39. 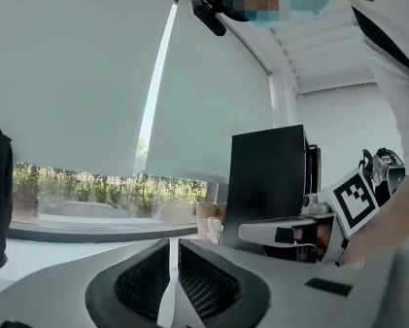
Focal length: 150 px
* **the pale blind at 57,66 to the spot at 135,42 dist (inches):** 18.2
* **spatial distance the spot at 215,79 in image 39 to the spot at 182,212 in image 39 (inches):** 43.5
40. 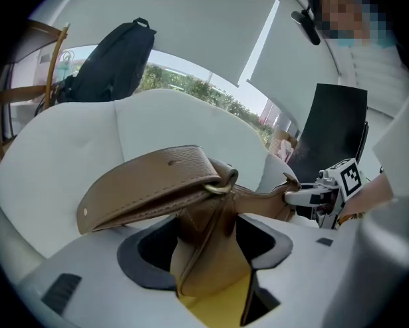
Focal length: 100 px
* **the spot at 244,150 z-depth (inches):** 11.5
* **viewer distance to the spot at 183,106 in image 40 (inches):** 8.7
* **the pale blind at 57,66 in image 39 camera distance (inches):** 14.6
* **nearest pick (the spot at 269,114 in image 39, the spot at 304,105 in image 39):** spot at 269,114 in image 39
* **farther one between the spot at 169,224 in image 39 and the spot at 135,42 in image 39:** spot at 169,224 in image 39
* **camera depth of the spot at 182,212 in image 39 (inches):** 42.7
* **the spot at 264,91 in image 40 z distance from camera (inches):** 21.0
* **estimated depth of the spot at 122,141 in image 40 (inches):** 5.9
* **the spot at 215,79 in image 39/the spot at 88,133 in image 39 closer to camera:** spot at 88,133 in image 39
